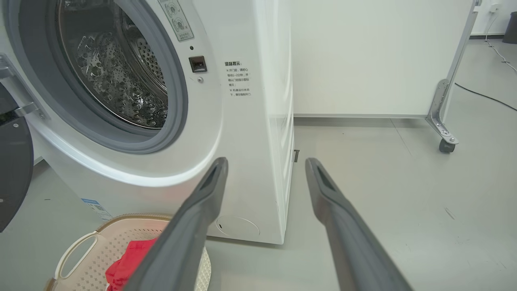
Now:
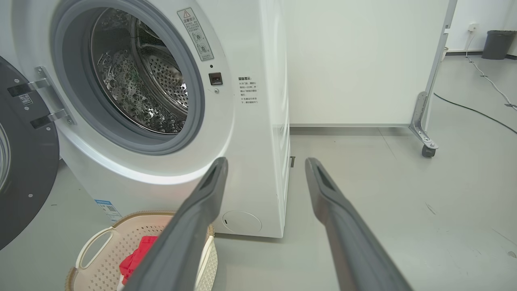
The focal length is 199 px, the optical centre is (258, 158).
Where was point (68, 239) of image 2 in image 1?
[59, 238]
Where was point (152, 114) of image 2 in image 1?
[141, 105]
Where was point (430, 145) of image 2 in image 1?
[449, 140]
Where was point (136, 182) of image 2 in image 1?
[120, 183]
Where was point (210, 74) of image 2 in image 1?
[190, 58]
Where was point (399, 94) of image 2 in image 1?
[417, 81]
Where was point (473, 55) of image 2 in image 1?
[493, 39]
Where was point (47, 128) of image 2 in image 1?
[15, 125]
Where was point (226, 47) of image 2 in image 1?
[207, 22]
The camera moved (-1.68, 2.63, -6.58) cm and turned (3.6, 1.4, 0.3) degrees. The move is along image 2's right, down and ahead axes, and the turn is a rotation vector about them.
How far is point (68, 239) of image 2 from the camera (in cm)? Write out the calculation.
Match in image 1: (59, 238)
Lens distortion: too large to triangulate
Estimated depth ≈ 66.4 cm
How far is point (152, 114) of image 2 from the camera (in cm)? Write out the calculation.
Match in image 1: (141, 105)
Lens distortion: small
Corrected for the turn = (141, 105) rotated by (-3.6, -1.4, -0.3) degrees = (136, 118)
Shift in x = 136 - 152 = -16 px
Pixels from centre = 136 - 258 = -122 px
Depth = (focal length * move right - pixels from centre * move ahead) / shift = (199 * (-1.68) - (-122) * (-6.58)) / (-16) = (-334.32 - 802.76) / (-16) = -1137.08 / (-16) = 71.1 cm
